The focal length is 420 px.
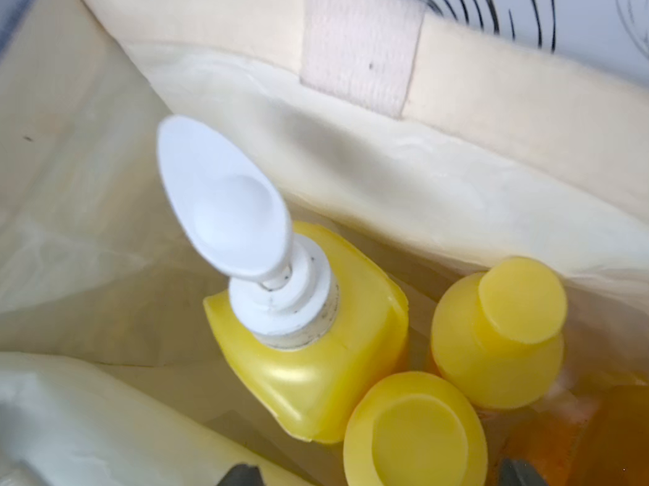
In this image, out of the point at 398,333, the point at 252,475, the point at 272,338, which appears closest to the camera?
the point at 252,475

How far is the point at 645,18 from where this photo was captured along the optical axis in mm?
320

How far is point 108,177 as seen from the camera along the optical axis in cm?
18.9

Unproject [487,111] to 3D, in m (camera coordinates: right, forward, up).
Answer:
(0.052, 0.126, 0.039)

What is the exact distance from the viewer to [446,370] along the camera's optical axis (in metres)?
0.15

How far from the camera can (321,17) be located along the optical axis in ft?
0.46

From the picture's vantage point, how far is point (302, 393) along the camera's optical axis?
0.494 ft

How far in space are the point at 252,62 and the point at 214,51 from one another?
0.01 m

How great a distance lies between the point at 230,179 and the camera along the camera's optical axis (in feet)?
0.35

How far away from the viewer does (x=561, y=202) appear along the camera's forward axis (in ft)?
0.41

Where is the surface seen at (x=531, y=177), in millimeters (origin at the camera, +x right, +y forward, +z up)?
(68, 128, 20)

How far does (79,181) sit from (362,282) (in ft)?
0.39

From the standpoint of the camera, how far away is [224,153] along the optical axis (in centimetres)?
11.0

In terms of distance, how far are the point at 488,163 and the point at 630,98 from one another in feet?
0.15

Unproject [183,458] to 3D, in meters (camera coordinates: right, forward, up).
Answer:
(-0.047, 0.150, -0.069)

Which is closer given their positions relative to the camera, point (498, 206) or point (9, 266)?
point (498, 206)

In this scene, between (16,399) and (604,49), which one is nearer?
(16,399)

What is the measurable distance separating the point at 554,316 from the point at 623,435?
0.07 meters

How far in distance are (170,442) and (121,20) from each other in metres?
0.14

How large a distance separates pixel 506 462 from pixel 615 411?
0.361 ft

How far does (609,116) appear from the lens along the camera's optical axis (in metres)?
0.10

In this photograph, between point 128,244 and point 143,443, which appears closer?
point 143,443

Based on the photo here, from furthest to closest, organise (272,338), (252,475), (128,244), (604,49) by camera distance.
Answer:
1. (604,49)
2. (128,244)
3. (272,338)
4. (252,475)
